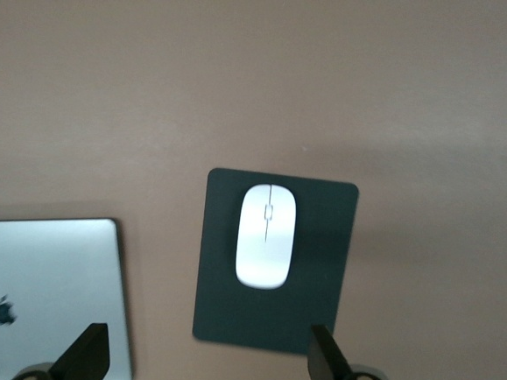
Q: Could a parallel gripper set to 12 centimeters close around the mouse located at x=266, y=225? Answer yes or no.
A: yes
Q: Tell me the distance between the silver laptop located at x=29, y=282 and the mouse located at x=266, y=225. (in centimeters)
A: 28.8 centimeters
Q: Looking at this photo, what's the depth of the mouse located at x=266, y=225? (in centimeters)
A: 35.4 centimeters
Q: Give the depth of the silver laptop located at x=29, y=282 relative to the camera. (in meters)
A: 0.399 meters
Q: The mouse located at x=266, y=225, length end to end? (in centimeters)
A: 11.5 centimeters
